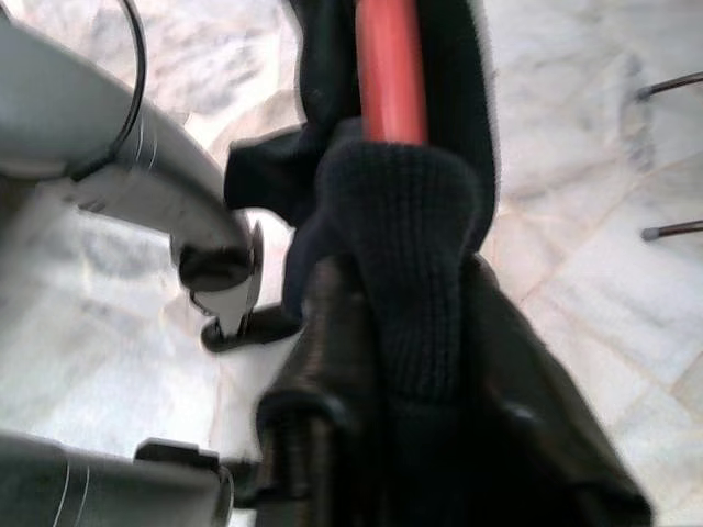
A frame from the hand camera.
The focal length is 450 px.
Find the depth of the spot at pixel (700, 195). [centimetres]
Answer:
About 95.2 centimetres
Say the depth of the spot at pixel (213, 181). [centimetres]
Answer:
About 39.4 centimetres
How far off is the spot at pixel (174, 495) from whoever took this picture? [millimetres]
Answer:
About 333 millimetres
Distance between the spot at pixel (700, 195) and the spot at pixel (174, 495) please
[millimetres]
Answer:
About 1124 millimetres
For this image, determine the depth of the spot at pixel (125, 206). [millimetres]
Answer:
About 346 millimetres
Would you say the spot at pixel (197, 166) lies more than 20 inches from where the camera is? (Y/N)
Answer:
N
